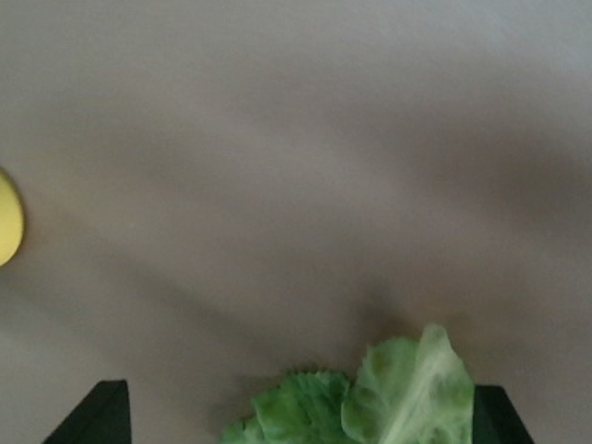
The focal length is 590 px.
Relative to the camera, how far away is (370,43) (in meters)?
0.236

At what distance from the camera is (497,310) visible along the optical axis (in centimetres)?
25.1

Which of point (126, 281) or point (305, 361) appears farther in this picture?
point (126, 281)

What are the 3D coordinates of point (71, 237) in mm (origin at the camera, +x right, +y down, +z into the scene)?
(-116, 8, 315)

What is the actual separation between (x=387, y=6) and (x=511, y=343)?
0.154 meters

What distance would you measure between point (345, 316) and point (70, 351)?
0.162m

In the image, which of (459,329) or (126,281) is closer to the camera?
(459,329)

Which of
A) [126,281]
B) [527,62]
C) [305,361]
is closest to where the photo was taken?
[527,62]

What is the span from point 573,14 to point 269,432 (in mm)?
229

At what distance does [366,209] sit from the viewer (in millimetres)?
257

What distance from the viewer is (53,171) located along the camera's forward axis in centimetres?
30.7

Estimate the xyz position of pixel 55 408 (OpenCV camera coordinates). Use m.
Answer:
(-0.137, 0.106, 0.353)

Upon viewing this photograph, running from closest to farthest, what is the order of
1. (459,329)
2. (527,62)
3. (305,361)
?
(527,62), (459,329), (305,361)

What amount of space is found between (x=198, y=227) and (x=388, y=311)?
9.9 cm

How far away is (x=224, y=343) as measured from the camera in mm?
302

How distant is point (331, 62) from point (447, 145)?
60 millimetres

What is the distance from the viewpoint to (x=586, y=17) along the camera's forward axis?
0.207 m

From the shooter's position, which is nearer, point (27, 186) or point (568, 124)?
point (568, 124)

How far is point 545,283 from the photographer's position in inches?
9.47

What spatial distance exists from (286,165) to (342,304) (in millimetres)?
70

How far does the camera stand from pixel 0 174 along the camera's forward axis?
0.318 m

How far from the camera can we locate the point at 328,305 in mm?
277

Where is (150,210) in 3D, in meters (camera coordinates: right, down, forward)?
(-0.071, -0.006, 0.294)
